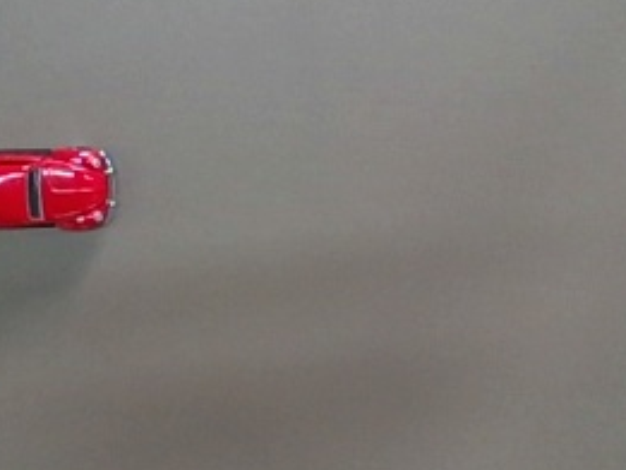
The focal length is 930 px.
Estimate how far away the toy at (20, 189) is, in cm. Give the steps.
Actual span: about 4.3 cm
Opposite edges: (20, 149), (20, 226)
Span in pixels = 226 - 149 = 77 px
Depth = focal length * actual span / span in pixels = 930 * 4.3 / 77 = 51.9 cm
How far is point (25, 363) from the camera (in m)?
0.572
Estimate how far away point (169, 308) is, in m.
0.566
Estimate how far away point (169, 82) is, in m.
0.543
